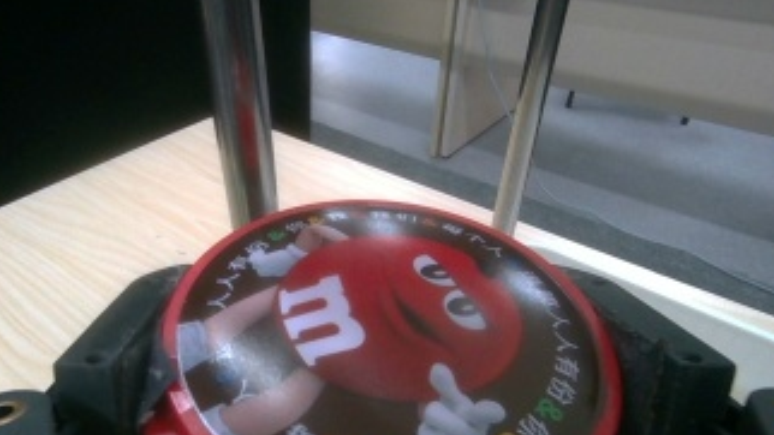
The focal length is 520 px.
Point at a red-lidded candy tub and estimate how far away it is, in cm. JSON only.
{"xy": [385, 371], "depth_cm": 7.1}
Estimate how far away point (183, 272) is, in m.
0.09
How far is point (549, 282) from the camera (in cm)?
8.6
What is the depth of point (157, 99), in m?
1.06
